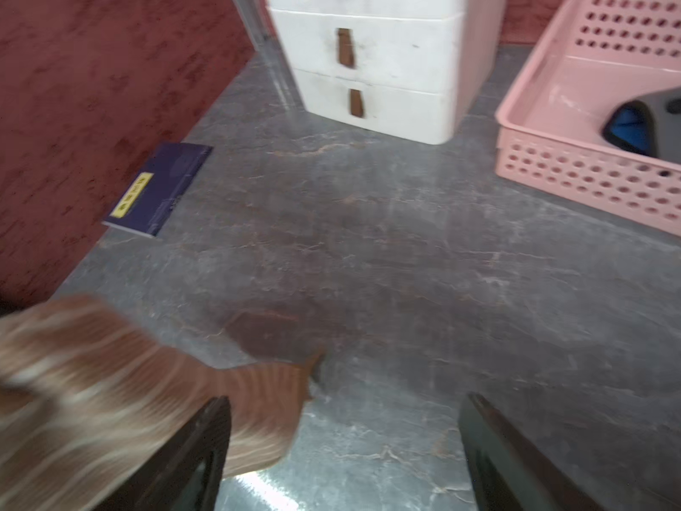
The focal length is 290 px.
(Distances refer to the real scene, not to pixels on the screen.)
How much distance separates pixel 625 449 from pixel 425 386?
155mm

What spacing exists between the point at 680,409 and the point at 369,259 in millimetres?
292

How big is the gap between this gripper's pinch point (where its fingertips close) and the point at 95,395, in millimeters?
97

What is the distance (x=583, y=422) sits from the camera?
24.3 centimetres

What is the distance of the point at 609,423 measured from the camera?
239 millimetres

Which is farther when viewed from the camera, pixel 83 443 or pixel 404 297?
pixel 404 297

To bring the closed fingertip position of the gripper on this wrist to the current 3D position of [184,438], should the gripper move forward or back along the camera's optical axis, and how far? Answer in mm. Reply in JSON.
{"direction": "back", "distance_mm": 20}

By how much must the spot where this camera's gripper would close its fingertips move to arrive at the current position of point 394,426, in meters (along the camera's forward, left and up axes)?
(0.179, -0.050, -0.102)

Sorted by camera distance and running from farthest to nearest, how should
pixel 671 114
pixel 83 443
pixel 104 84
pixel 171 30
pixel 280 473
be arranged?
pixel 171 30 > pixel 104 84 > pixel 671 114 > pixel 280 473 > pixel 83 443

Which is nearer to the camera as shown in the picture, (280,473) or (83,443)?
(83,443)

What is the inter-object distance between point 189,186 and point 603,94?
0.637 metres

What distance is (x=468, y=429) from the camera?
0.314ft

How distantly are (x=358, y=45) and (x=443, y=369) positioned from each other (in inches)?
14.20

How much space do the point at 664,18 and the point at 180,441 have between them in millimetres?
599

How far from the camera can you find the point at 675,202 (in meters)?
0.261

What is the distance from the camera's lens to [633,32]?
14.21 inches

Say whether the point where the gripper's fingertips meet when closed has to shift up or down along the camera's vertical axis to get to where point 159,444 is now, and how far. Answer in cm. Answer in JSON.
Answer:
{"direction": "down", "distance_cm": 3.2}

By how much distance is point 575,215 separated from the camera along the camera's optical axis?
0.321 metres

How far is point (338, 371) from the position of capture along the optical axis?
0.309 metres

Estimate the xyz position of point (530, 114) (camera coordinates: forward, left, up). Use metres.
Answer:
(0.393, -0.262, 0.182)

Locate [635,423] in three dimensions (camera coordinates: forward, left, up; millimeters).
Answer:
(235, -241, -128)

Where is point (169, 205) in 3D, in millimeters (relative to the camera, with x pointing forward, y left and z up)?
(483, 290, 78)

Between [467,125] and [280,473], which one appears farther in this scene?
[467,125]

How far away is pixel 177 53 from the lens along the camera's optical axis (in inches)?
22.35

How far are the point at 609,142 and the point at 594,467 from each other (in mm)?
336

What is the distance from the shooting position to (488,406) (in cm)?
8.8

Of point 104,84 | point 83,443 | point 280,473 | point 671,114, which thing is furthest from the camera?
point 104,84
